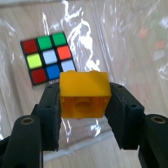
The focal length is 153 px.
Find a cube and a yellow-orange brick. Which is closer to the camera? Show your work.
Cube: pixel (47, 57), depth ≈ 18.0 cm
Yellow-orange brick: pixel (84, 94), depth ≈ 9.1 cm
Comparison: 9.1 < 18.0
Answer: yellow-orange brick
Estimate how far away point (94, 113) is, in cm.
10.1
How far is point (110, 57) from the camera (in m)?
0.264
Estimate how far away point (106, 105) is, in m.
0.096
